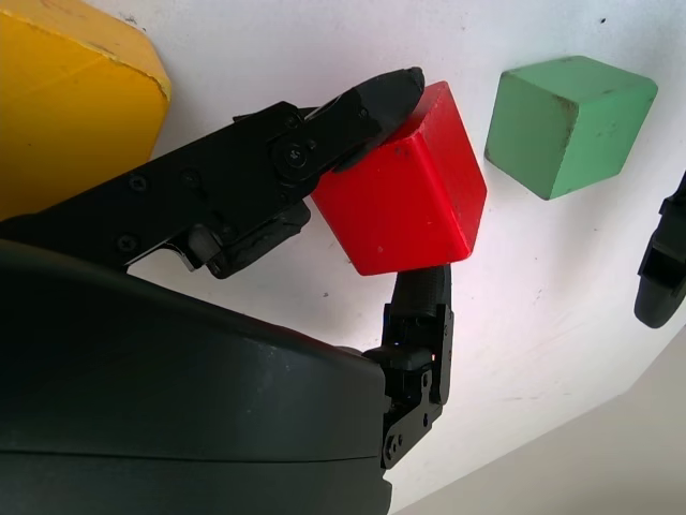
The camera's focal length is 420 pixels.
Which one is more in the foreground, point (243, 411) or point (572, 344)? Point (243, 411)
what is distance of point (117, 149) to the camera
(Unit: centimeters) 9.8 cm
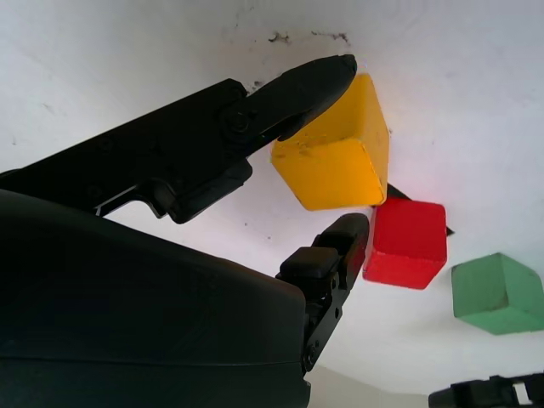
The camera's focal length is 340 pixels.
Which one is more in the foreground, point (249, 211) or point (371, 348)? Point (249, 211)
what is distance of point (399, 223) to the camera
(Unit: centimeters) 22.9 cm
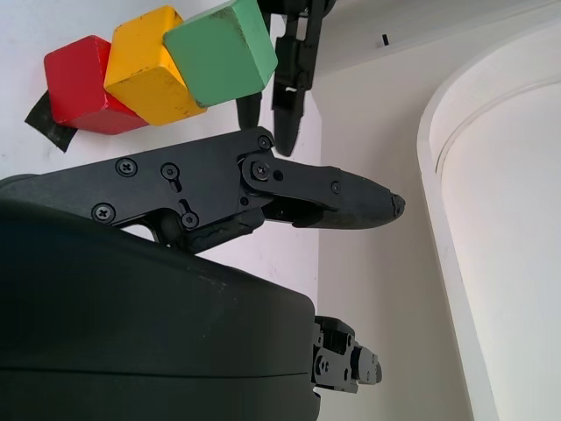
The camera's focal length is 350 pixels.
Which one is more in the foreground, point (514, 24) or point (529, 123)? Point (529, 123)
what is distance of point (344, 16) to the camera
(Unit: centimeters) 168.3 cm
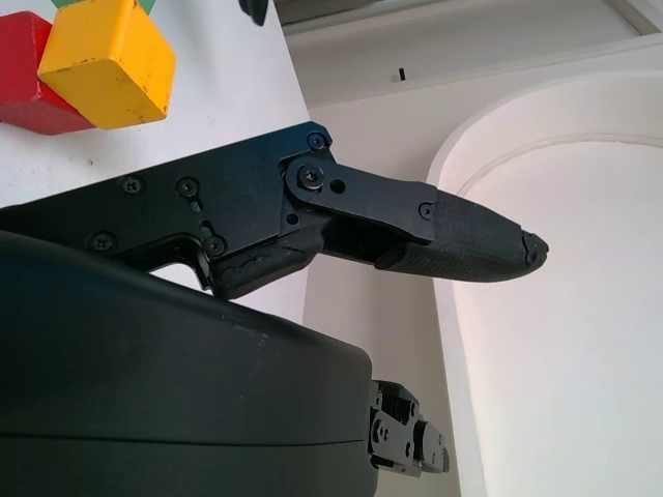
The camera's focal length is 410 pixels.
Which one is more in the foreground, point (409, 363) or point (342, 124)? Point (409, 363)
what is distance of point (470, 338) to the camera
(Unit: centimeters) 92.8 cm
